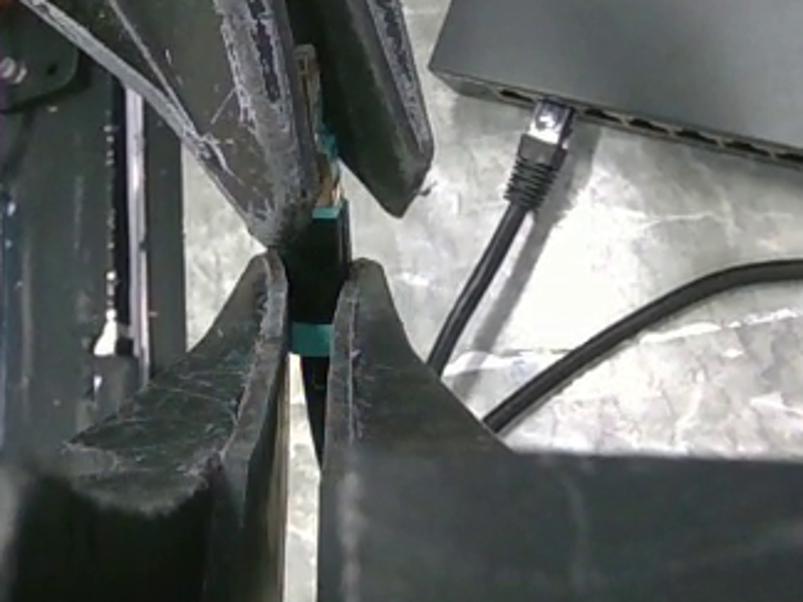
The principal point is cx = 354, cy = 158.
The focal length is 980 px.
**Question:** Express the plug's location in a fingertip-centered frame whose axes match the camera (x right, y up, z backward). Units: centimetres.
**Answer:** (0.1, 0.9, 1.9)

